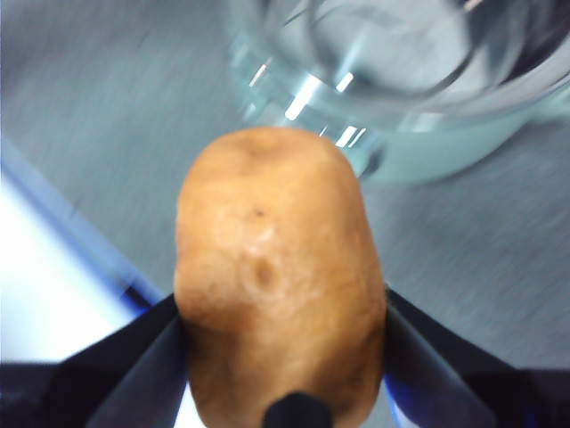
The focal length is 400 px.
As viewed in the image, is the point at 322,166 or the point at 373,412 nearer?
the point at 322,166

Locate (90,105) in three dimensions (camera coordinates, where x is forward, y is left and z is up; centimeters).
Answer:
(36.4, 18.2, 9.7)

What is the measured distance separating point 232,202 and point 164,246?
0.273 m

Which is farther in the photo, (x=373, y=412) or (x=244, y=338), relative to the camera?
(x=373, y=412)

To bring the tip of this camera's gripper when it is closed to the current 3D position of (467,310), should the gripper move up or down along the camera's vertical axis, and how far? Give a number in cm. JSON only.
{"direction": "down", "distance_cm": 4.9}

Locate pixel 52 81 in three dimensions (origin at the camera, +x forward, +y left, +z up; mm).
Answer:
(369, 220, 120)

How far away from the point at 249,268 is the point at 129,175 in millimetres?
303

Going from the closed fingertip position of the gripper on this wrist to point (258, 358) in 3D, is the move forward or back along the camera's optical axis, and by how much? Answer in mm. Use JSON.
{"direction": "back", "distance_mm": 38}

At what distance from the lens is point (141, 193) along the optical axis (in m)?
0.350

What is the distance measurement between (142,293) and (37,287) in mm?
90

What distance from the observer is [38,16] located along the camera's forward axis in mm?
381

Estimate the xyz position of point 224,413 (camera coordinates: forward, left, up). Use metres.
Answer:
(0.092, 0.015, -0.046)

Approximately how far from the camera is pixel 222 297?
0.087 metres

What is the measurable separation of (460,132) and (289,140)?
0.148m

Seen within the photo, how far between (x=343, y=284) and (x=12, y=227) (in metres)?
0.363

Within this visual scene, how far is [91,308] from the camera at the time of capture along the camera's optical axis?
336 mm

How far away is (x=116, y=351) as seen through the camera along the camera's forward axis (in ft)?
0.274

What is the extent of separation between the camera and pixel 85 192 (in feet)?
1.154

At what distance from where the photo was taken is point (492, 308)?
0.321m

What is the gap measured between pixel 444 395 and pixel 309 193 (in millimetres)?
51

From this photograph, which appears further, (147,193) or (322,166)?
(147,193)

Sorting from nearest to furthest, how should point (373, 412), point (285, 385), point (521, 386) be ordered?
point (521, 386) → point (285, 385) → point (373, 412)

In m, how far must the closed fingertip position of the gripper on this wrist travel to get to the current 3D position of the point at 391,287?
0.222

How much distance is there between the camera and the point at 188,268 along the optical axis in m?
0.092

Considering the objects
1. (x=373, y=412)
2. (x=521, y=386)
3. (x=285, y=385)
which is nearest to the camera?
(x=521, y=386)

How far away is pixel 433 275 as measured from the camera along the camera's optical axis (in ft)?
1.074

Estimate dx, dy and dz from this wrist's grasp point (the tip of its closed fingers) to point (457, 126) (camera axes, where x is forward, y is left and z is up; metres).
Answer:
(0.085, -0.084, 0.074)
